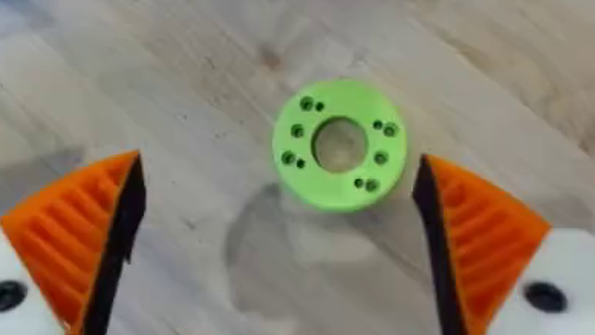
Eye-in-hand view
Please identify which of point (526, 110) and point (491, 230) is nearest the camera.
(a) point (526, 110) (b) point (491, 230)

b

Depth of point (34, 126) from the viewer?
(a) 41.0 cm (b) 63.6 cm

a

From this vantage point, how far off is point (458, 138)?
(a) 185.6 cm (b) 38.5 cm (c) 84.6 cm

b

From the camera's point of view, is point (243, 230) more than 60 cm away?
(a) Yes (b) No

b

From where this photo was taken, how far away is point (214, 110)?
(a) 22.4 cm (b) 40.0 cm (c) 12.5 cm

b

